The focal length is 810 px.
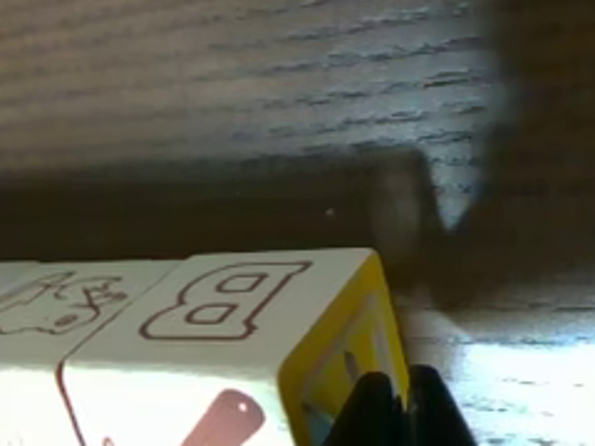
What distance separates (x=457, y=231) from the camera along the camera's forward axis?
0.329 ft

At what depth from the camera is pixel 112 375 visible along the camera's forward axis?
0.094m

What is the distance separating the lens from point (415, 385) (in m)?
0.088

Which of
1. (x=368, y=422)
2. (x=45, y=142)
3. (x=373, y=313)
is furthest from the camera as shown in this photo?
(x=45, y=142)

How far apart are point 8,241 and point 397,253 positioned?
0.069 m

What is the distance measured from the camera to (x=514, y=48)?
3.43 inches

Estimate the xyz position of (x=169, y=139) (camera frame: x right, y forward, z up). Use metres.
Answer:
(-0.017, 0.114, 0.012)

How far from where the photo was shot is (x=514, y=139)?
9.2 centimetres

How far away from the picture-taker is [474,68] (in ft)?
0.295

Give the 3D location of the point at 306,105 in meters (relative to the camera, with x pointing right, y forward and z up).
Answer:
(0.001, 0.102, 0.015)

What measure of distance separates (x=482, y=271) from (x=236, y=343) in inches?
1.26

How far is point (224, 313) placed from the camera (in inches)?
3.90

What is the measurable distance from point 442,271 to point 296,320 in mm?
22

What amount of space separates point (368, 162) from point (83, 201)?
4.9cm

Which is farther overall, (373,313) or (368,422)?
(373,313)

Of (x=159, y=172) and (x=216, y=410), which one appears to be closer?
(x=216, y=410)

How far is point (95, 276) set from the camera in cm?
12.1

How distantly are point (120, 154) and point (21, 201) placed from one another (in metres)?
0.023

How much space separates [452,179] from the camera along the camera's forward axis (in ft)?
0.319

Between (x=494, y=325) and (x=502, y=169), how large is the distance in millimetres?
22

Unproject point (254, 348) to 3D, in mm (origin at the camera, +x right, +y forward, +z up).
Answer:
(-4, 90, -13)

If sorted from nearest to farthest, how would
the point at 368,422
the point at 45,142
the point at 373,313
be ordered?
the point at 368,422, the point at 373,313, the point at 45,142

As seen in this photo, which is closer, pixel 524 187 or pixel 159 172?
pixel 524 187
